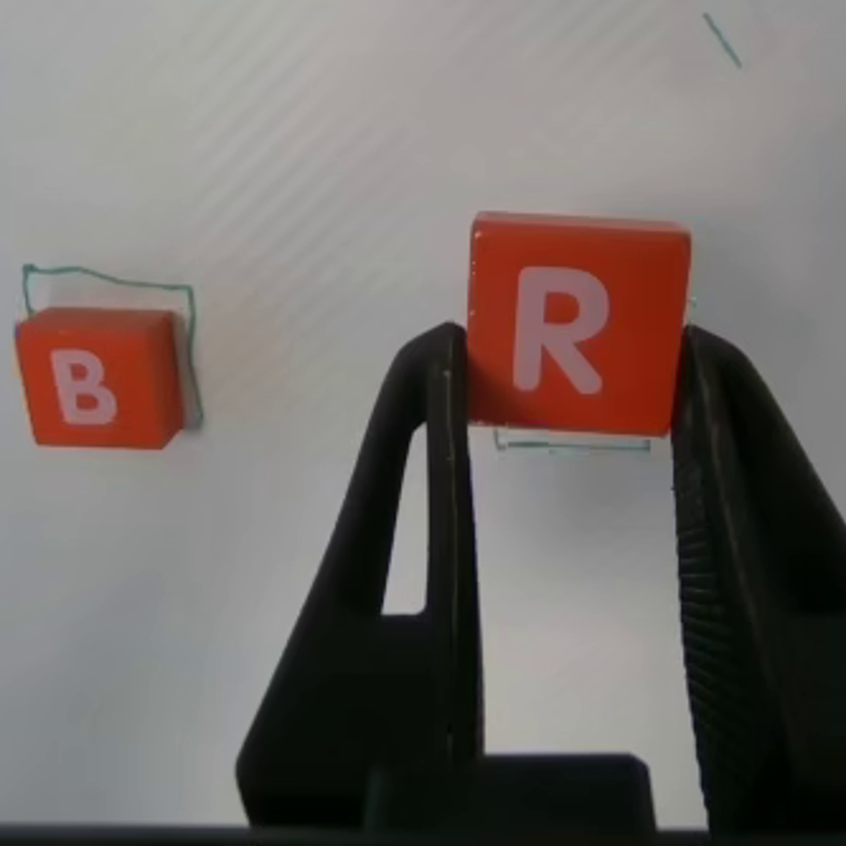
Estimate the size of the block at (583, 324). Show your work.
Actual span ≈ 2.9 cm
Edges: (469, 318), (680, 330)
Apparent span = √((680 - 469)² + (330 - 318)²) = 211 px
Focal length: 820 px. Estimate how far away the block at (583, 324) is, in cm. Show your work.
Depth = focal length × actual span / apparent span = 820 × 2.9 / 211 = 11.3 cm
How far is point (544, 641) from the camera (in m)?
0.220
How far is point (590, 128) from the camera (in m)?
0.172
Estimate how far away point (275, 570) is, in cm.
21.5
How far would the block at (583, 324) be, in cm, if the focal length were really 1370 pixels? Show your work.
Depth = focal length × actual span / apparent span = 1370 × 2.9 / 211 = 18.8 cm
